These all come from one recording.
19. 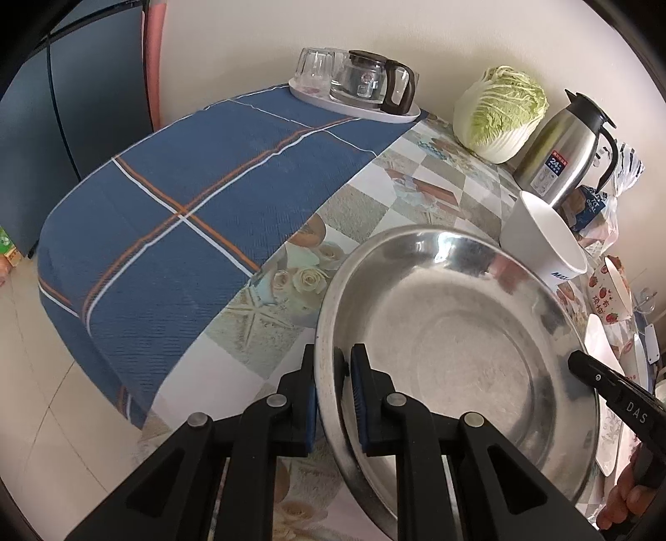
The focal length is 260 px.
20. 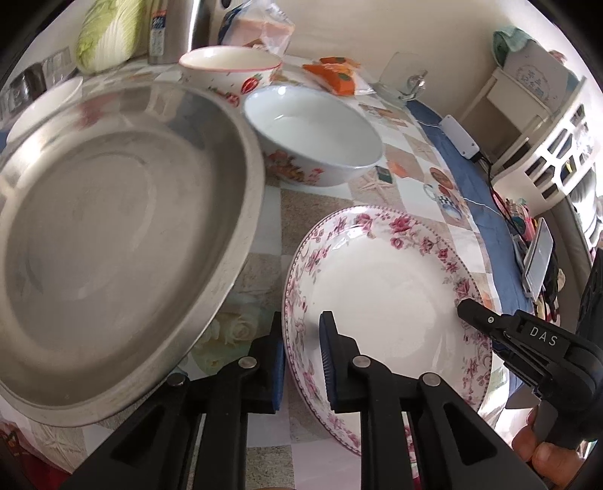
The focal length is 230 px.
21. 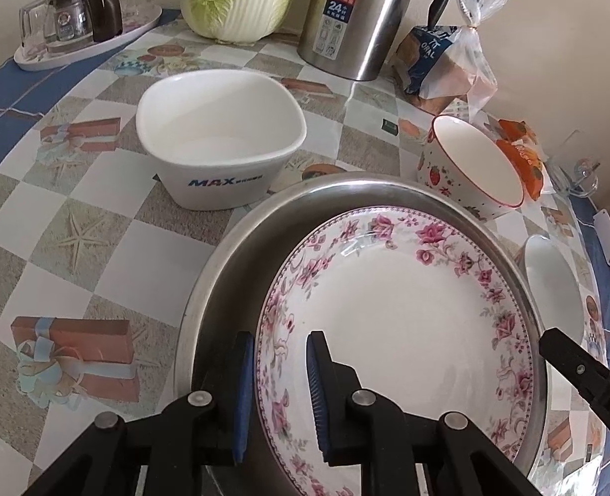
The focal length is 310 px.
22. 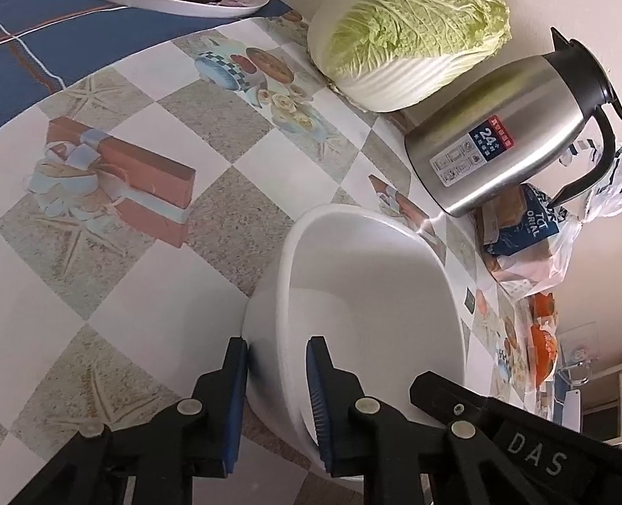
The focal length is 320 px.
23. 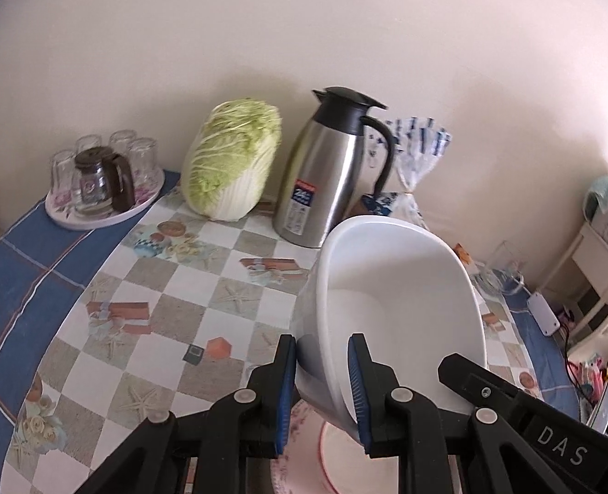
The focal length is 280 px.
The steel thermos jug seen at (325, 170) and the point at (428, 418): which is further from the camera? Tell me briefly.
The steel thermos jug seen at (325, 170) sits farther back.
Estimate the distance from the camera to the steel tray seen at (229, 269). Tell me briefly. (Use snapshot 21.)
Its depth is about 12.8 centimetres.
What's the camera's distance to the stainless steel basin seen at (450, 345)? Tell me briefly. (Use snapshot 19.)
About 15.7 centimetres.
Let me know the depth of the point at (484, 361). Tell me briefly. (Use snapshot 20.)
12.9 centimetres.
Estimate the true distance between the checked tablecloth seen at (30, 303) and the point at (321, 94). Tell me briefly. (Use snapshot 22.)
Roughly 29.5 centimetres in a straight line.
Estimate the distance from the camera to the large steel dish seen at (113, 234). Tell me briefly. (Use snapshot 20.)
It's about 10.0 centimetres away.
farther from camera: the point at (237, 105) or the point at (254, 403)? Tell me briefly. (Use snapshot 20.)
The point at (237, 105) is the farther one.
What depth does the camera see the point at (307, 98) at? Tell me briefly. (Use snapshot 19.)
That's 35.7 centimetres.
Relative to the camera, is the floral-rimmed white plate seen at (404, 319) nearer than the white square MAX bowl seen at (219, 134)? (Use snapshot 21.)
Yes.
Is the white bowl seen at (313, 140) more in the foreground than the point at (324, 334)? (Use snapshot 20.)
No.
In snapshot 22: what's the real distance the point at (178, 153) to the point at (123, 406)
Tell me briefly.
Roughly 13.8 centimetres.
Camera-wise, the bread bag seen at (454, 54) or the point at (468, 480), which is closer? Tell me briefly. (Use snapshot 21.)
The point at (468, 480), by the look of it.
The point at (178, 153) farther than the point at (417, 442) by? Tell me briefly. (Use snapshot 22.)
Roughly 9.9 centimetres farther from the camera.
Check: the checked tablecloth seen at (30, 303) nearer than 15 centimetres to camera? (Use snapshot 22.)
Yes.
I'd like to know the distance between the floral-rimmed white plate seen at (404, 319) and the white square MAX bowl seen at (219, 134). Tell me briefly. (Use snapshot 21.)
Around 21.1 centimetres.
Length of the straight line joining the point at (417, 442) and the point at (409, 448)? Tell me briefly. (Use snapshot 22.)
Roughly 0.7 centimetres.
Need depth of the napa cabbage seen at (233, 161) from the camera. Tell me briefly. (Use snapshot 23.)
40.5 centimetres or so.
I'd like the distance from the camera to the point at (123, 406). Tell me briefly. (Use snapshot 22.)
The point at (123, 406) sits about 10.3 centimetres away.
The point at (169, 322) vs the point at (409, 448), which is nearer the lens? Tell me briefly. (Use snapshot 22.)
Pretty sure it's the point at (409, 448).
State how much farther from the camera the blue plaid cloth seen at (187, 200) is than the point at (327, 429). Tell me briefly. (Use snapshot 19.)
10.9 centimetres behind.
